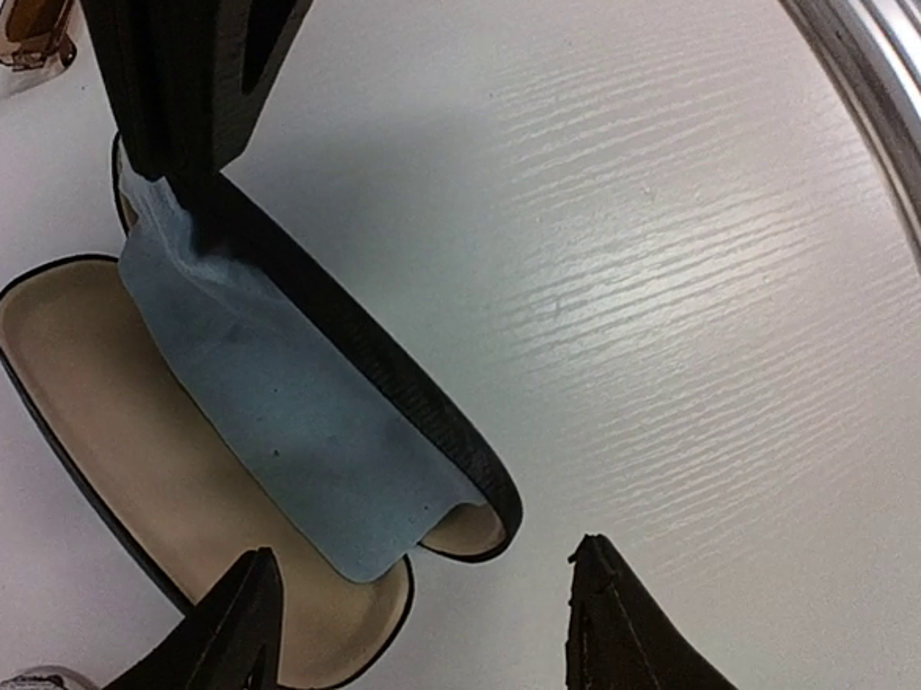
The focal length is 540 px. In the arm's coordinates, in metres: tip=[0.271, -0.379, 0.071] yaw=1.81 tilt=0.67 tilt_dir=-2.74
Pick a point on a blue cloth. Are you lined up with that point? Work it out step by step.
Blue cloth: pixel (354, 477)
Spot straight below the gripper: (428, 528)
Error right in the picture ≈ -0.021 m
Error up in the picture ≈ 0.014 m
Picture right, in the arm's axes = (cos(yaw), sin(yaw)) = (cos(1.81), sin(1.81)) = (-0.237, 0.972)
Picture up, in the arm's axes = (-sin(yaw), cos(yaw)) = (-0.972, -0.237)
Move = error right × picture right + error up × picture up = -0.021 × (-0.237, 0.972) + 0.014 × (-0.972, -0.237) = (-0.009, -0.024) m
Goal = tip + move = (0.271, -0.379) + (-0.009, -0.024) = (0.262, -0.403) m
Length of the move = √((-0.009)² + (-0.024)²) = 0.026 m
Lined up (within 0.02 m)? 0.026 ≥ 0.02, so no
